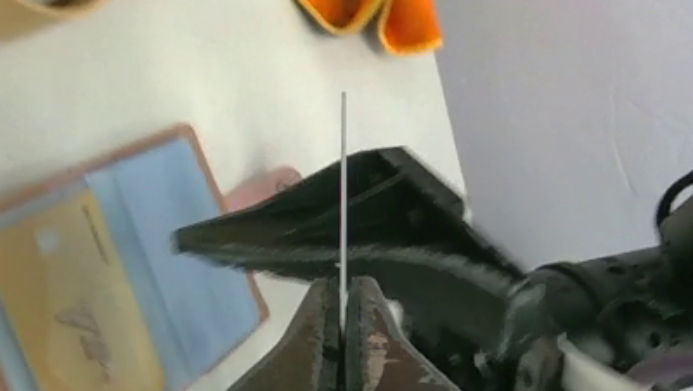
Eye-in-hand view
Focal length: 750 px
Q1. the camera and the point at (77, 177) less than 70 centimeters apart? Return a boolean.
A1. true

